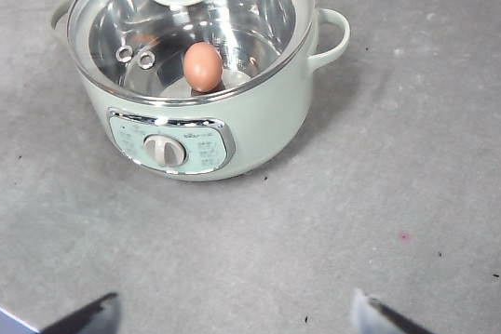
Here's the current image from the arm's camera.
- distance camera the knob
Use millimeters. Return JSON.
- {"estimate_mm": 382}
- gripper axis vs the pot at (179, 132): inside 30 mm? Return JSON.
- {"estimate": false}
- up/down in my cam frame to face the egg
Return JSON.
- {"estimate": "up"}
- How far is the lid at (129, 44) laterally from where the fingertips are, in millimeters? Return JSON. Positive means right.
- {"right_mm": -126}
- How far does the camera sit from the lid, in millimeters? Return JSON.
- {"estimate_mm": 461}
